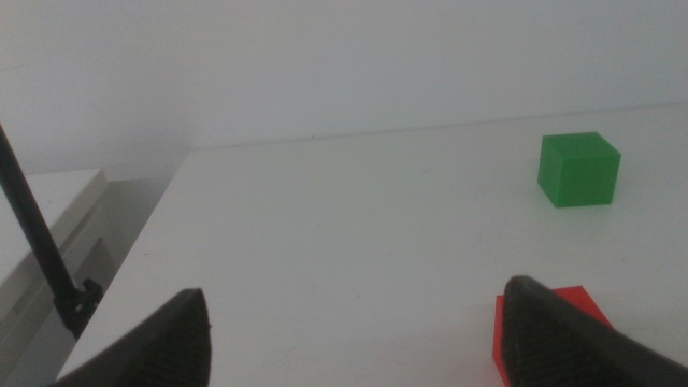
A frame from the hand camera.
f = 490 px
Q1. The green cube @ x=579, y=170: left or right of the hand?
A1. Right.

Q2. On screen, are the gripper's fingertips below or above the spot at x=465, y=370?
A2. Above.

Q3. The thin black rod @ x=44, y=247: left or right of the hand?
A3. Left.

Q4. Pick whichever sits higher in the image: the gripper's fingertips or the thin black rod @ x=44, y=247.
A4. The thin black rod @ x=44, y=247.

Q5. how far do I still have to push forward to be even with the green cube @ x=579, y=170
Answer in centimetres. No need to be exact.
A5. 31 centimetres.

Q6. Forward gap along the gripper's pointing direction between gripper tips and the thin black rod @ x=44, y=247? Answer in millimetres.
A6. 288 millimetres.

